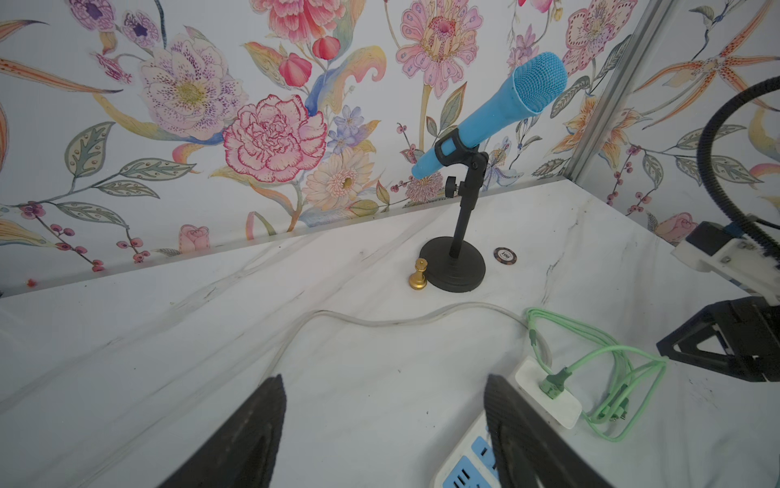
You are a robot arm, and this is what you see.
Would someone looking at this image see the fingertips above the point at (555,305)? no
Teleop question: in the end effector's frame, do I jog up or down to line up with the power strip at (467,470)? down
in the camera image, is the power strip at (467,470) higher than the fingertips no
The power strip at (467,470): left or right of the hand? right
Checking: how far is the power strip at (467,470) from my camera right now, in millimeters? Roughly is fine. ~249mm
